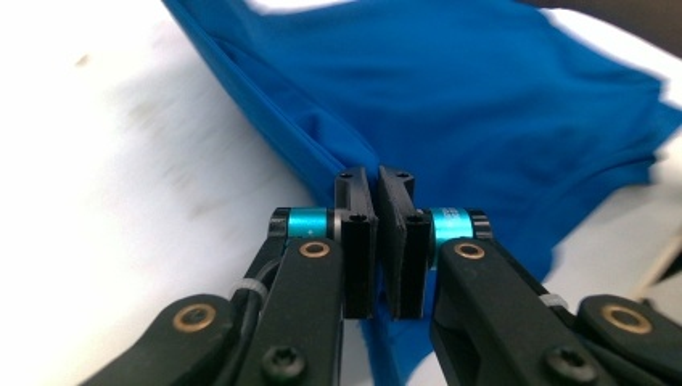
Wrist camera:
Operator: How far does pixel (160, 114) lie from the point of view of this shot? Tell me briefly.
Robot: 0.183 m.
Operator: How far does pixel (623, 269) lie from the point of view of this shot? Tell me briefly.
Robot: 0.181 m.
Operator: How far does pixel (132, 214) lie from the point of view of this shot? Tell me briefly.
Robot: 0.150 m.
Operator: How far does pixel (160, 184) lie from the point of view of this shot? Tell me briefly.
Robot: 0.160 m.
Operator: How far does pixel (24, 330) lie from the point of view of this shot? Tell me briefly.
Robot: 0.119 m.
